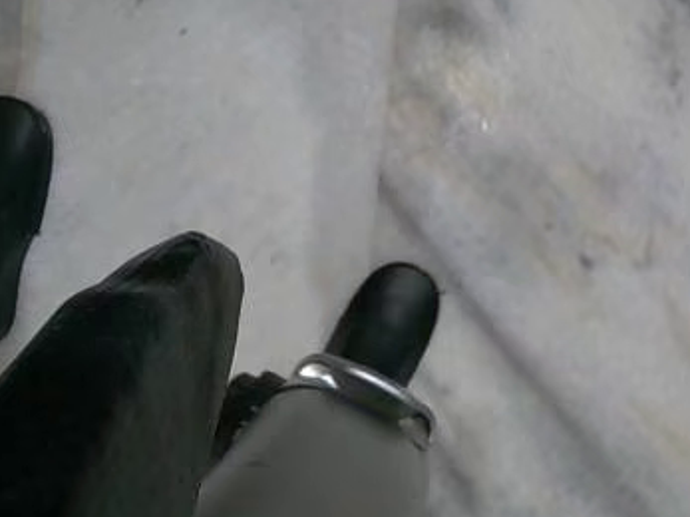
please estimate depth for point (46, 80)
64.4 cm
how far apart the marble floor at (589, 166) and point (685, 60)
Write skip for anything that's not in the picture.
11.2 cm
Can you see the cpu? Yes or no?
No
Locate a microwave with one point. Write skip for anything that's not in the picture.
skip
